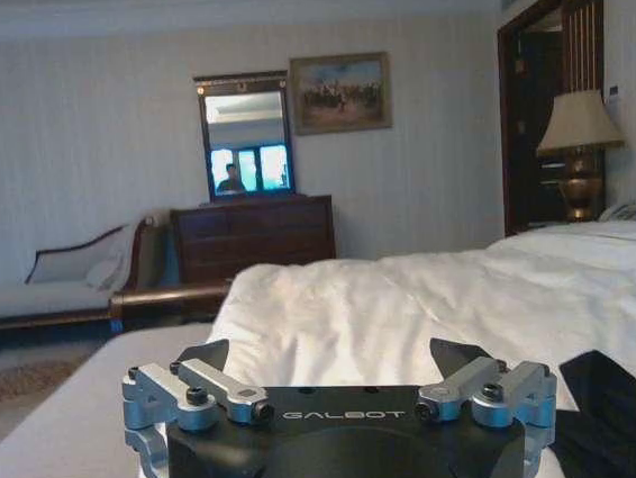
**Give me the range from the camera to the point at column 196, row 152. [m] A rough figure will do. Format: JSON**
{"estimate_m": 3.5}

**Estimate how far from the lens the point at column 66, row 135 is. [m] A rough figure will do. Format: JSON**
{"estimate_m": 3.4}

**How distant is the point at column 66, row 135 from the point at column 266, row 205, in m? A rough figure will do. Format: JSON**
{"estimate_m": 1.7}

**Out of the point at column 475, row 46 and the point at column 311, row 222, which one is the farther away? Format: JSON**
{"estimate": "point at column 475, row 46"}

